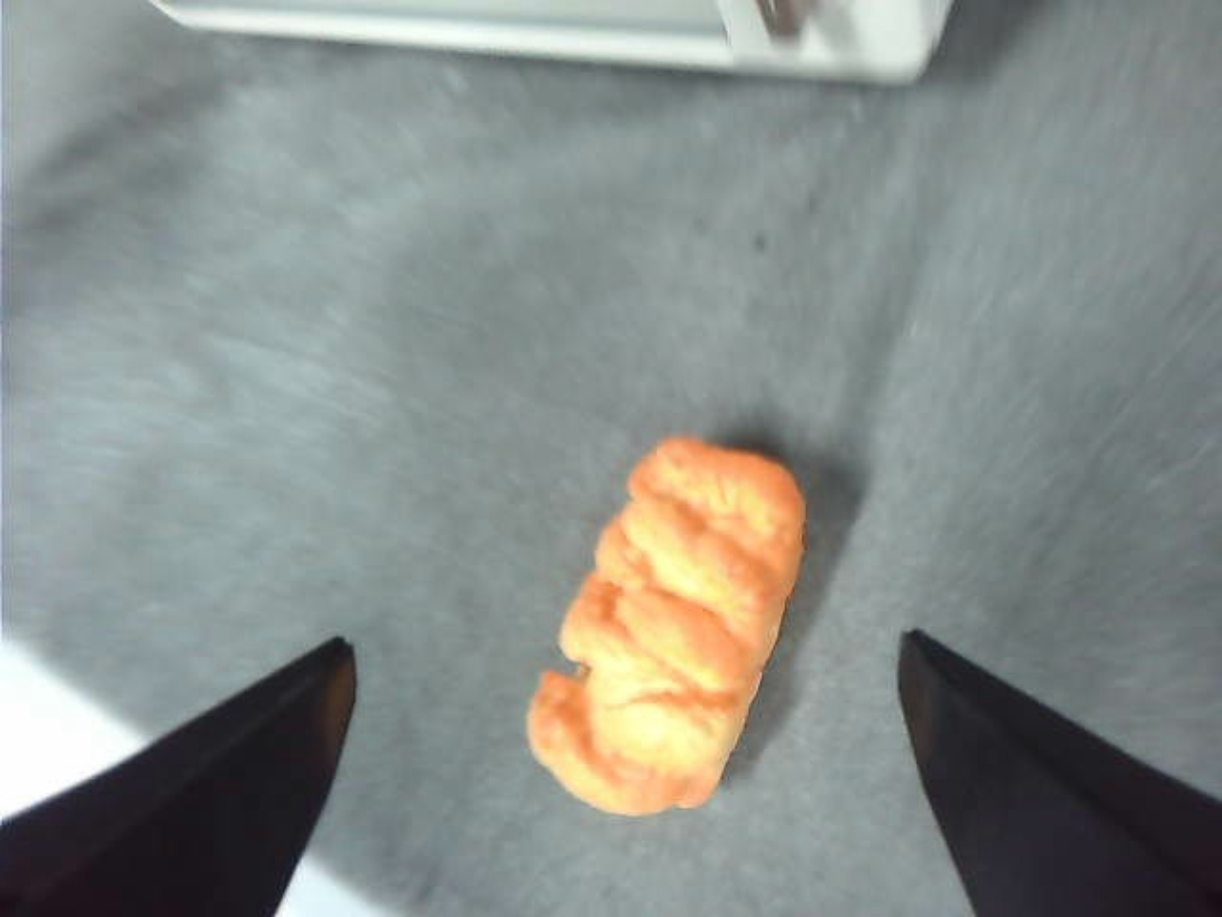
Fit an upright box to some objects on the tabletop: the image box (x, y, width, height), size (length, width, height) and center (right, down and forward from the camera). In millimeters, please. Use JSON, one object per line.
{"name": "orange plush toy", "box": [527, 437, 277, 377], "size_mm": [101, 54, 43], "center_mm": [21, 49, 251]}

